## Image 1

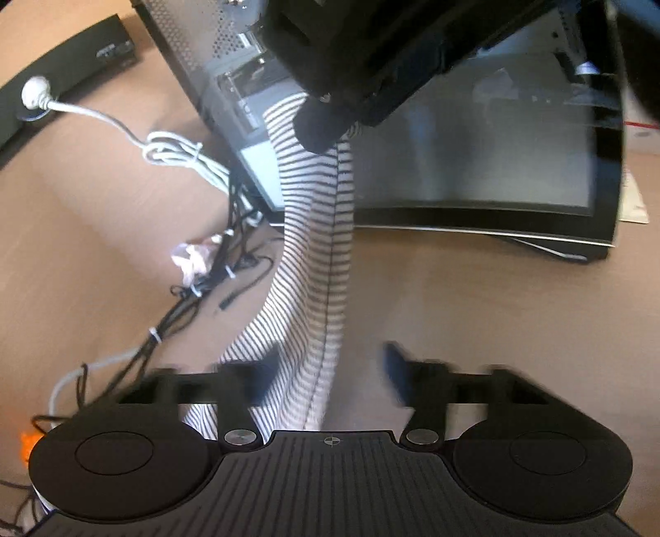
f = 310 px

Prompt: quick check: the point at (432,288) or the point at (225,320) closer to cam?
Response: Pretty sure it's the point at (432,288).

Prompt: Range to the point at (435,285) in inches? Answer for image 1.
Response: Approximately 8.6 inches.

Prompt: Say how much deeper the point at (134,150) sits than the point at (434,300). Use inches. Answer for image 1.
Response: 3.3 inches, approximately.

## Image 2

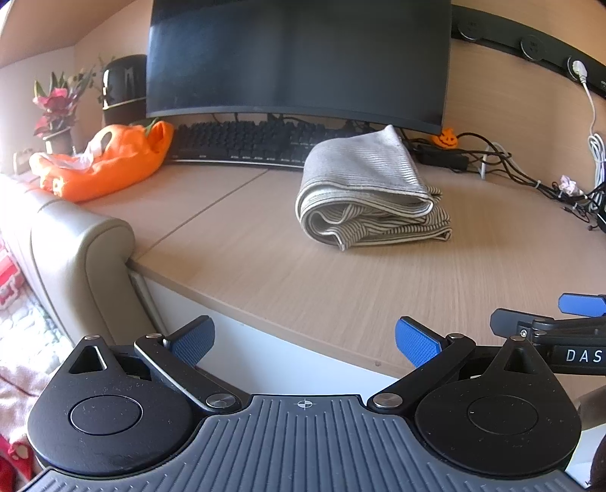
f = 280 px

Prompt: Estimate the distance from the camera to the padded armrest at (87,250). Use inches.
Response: 8.6 inches from the camera.

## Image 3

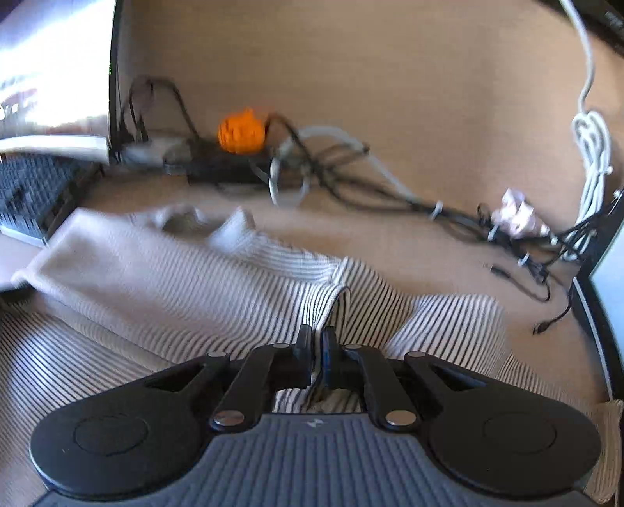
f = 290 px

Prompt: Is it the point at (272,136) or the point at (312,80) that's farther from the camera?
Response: Looks like the point at (272,136).

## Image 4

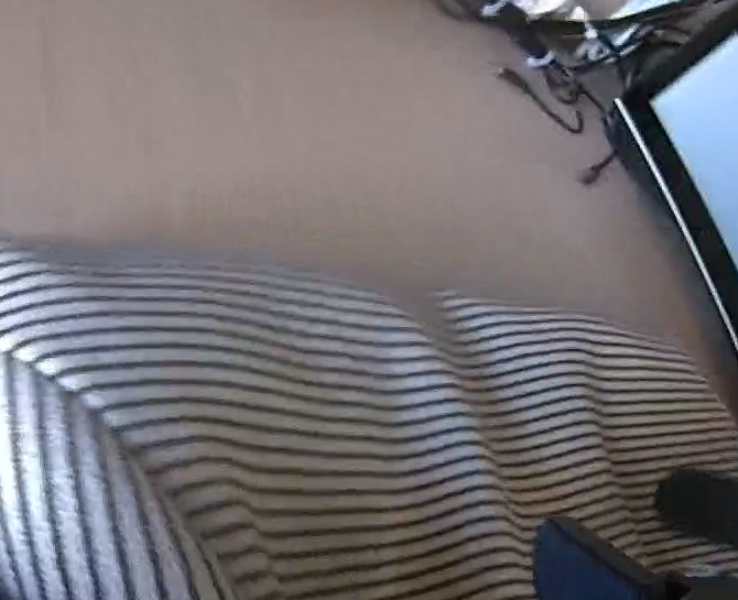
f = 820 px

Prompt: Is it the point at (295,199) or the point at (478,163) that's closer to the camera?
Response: Should be the point at (295,199).

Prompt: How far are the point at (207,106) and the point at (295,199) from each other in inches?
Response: Estimated: 1.8 inches.

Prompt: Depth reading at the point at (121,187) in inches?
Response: The point at (121,187) sits about 9.5 inches away.

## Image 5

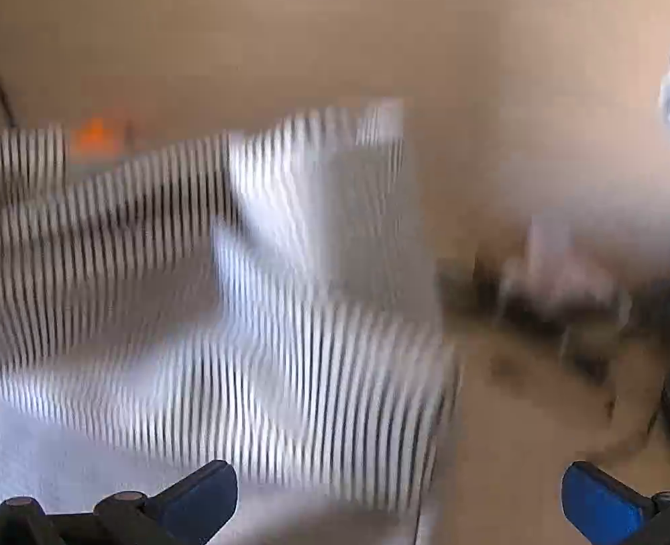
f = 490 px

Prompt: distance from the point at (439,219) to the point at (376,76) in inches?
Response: Roughly 4.1 inches in a straight line.

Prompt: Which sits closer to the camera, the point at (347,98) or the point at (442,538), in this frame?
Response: The point at (442,538) is nearer.

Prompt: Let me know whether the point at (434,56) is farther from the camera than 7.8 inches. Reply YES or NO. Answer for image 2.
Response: YES

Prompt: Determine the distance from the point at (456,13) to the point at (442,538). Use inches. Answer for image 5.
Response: 10.9 inches

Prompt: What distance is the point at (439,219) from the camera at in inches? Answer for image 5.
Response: It's 12.9 inches away.

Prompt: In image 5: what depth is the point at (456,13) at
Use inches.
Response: It's roughly 10.4 inches from the lens.

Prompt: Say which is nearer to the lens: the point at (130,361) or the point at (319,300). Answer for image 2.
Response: Going with the point at (130,361).

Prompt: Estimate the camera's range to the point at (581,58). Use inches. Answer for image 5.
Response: Looks like 10.0 inches.

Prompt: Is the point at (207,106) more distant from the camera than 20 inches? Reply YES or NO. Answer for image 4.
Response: NO

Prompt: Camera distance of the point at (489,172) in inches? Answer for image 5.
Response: 12.1 inches.

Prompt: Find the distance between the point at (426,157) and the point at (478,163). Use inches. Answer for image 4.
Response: Around 1.7 inches.

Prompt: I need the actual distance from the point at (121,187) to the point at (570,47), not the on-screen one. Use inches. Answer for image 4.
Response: Somewhere around 15.5 inches.

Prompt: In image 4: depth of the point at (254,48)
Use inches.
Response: Around 12.8 inches.

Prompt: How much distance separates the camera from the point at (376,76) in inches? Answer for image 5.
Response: Looks like 11.6 inches.

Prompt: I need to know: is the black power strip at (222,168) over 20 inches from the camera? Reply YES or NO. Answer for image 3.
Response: NO

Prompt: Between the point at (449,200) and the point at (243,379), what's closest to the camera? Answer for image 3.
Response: It looks like the point at (243,379) is nearer.

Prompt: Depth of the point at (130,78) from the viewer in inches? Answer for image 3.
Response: Maybe 13.0 inches.

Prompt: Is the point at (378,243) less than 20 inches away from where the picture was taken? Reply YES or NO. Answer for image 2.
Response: YES

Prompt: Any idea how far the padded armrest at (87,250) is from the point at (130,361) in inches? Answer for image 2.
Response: approx 8.3 inches

